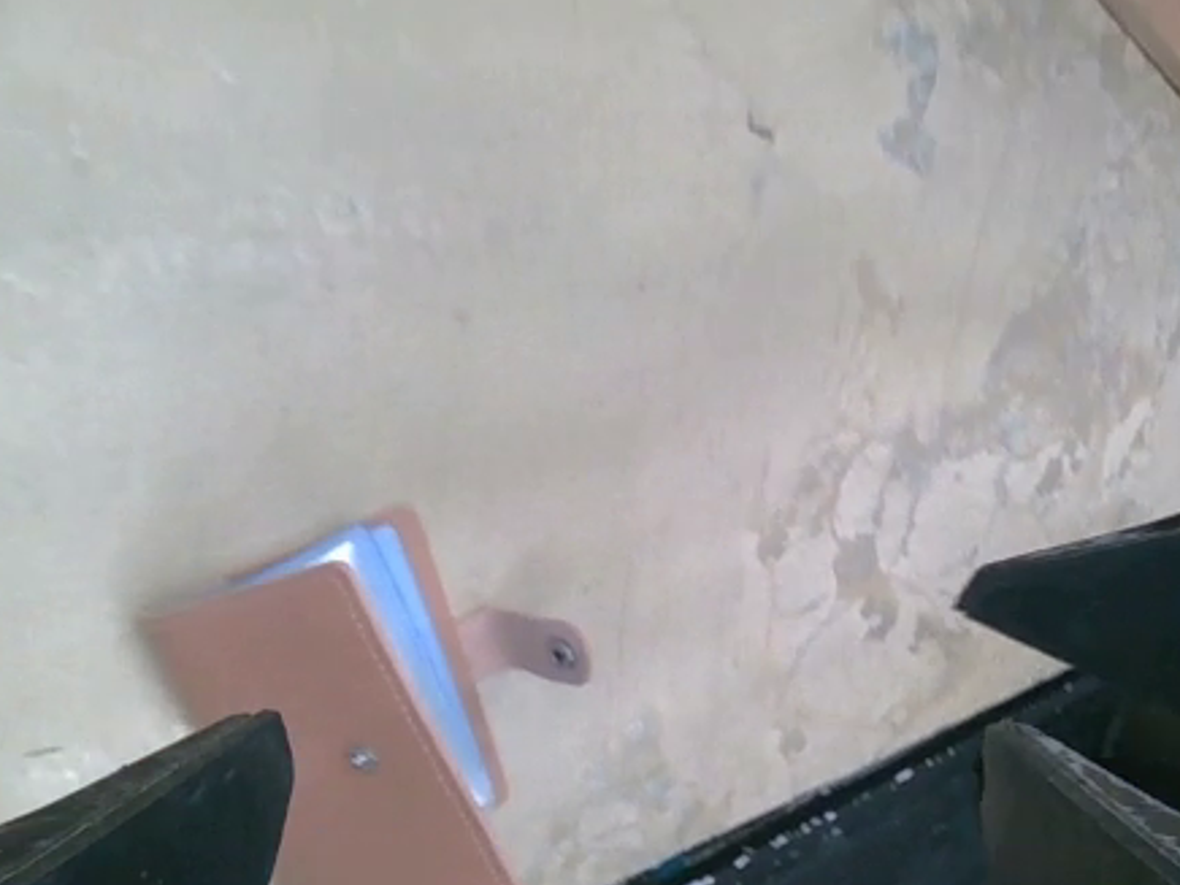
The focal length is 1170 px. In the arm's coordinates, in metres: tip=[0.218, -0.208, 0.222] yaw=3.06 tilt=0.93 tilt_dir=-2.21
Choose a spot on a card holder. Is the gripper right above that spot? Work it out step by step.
Card holder: at (353, 772)
Going straight down, the gripper lands at: (253, 596)
Offset right in the picture ≈ 0.023 m
Offset up in the picture ≈ -0.047 m
Picture right, in the arm's axes = (cos(yaw), sin(yaw)) = (cos(3.06), sin(3.06)) = (-0.997, 0.082)
Picture up, in the arm's axes = (-sin(yaw), cos(yaw)) = (-0.082, -0.997)
Move = offset right × picture right + offset up × picture up = 0.023 × (-0.997, 0.082) + (-0.047) × (-0.082, -0.997) = (-0.019, 0.049) m
Target = tip + move = (0.218, -0.208) + (-0.019, 0.049) = (0.199, -0.159) m
Distance to move = √((-0.019)² + 0.049²) = 0.053 m
Lined up (within 0.02 m)? 0.053 ≥ 0.02, so no
